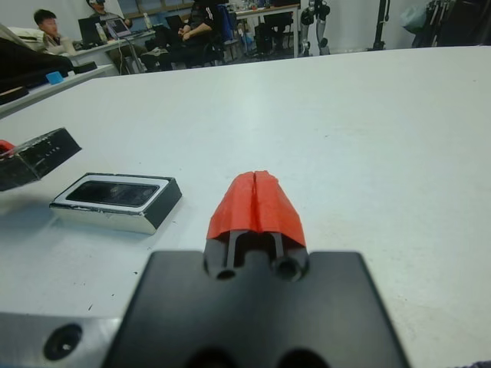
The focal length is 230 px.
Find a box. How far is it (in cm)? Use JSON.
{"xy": [99, 218], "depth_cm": 18.7}
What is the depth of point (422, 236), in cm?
13.8
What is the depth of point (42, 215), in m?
0.22
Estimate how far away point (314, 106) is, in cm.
30.0
